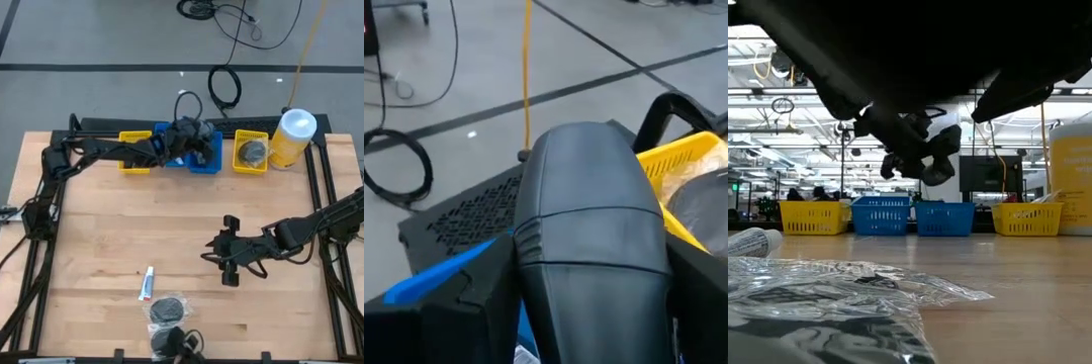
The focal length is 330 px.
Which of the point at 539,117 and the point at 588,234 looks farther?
the point at 539,117

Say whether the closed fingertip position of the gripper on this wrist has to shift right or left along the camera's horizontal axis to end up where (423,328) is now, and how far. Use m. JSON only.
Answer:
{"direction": "left", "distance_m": 0.029}

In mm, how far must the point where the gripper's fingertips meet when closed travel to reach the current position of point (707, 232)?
152

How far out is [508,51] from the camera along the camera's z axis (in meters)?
2.24

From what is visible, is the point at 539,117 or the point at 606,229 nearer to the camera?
the point at 606,229

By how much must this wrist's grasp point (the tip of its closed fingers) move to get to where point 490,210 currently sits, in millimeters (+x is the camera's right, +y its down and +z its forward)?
(-115, 33, 495)

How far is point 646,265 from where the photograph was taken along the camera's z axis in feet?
0.25

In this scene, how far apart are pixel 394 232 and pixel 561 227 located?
4.003 feet

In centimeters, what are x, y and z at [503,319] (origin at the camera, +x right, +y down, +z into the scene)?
(-0.8, 2.7, 6.5)

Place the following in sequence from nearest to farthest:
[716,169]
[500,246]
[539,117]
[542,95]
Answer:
[500,246] < [716,169] < [539,117] < [542,95]

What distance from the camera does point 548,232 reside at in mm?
82

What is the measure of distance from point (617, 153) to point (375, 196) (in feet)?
4.40

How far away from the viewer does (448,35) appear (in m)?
2.29

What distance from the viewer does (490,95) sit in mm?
1836

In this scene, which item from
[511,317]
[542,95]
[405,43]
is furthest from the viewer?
[405,43]

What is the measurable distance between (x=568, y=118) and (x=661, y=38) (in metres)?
1.64

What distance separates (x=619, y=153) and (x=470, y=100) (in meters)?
1.79

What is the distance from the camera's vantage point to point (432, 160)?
143.0cm

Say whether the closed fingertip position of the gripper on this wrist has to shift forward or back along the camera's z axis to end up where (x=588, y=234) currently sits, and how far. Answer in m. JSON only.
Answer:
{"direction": "back", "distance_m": 0.029}

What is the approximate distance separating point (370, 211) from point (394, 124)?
0.51 metres

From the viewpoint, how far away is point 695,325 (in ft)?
0.24

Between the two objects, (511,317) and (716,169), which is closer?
(511,317)

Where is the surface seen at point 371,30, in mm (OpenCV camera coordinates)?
(-984, -855, 1892)

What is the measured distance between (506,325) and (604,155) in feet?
0.17

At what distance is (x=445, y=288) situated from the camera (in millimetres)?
67

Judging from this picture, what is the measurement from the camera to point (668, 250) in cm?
8.8

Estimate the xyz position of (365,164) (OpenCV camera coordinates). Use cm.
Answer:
(-72.4, -7.1, 134.5)
